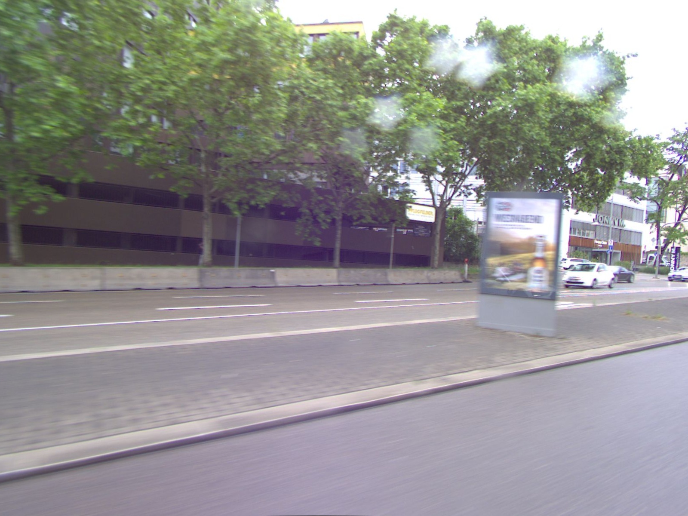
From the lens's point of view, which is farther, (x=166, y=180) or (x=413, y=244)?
(x=413, y=244)

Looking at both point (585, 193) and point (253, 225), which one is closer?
point (253, 225)

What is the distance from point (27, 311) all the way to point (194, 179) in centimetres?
1422

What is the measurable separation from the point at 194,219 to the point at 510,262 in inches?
868

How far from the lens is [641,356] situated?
23.3ft

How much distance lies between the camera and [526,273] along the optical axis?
833 centimetres

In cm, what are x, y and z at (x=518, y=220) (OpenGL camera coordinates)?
(337, 69, -838)

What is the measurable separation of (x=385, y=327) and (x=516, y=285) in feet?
9.43

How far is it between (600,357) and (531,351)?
48.0 inches

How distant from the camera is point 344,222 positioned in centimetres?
3895

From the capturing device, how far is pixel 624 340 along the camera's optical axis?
804 cm

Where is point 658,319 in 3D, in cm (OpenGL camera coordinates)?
(758, -143, -1066)

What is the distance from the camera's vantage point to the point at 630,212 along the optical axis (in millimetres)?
66443

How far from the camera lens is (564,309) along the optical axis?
36.1ft

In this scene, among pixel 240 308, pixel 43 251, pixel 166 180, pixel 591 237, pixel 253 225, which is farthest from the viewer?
pixel 591 237

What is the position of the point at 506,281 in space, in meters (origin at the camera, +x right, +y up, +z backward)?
(3.16, -0.45, -8.43)

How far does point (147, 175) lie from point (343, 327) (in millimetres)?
21887

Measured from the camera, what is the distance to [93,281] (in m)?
14.7

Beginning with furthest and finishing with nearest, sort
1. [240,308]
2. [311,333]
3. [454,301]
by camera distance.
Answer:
1. [454,301]
2. [240,308]
3. [311,333]

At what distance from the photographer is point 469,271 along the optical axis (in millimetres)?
30271

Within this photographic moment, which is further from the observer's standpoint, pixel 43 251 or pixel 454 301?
pixel 43 251

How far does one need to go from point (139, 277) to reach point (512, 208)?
13.3 metres

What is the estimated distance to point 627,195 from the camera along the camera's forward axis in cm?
5700
